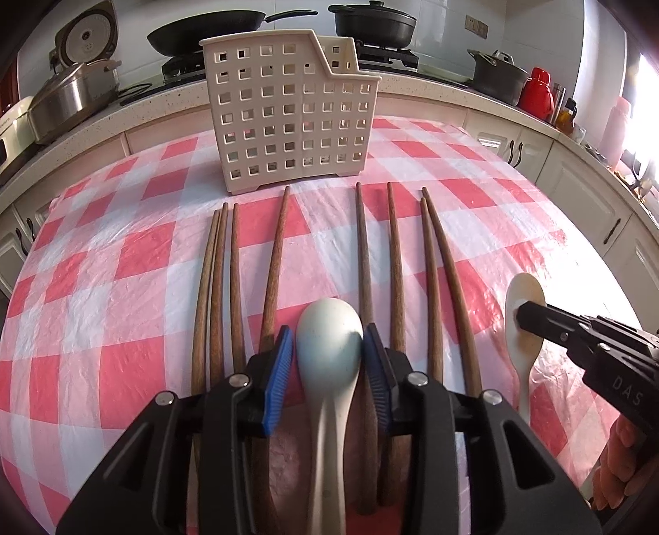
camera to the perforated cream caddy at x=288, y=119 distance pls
7.3 inches
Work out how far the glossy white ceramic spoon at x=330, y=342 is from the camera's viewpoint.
4.7 inches
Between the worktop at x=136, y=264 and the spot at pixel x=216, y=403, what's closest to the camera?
The spot at pixel x=216, y=403
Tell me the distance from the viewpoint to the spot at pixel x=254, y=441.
3.8 inches
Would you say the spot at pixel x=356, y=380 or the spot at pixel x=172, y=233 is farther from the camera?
The spot at pixel x=172, y=233
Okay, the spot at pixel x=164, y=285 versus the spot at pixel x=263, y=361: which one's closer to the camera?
The spot at pixel x=263, y=361
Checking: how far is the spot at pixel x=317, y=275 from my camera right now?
6.6 inches
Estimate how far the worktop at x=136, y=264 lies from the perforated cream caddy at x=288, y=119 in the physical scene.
6.8 inches
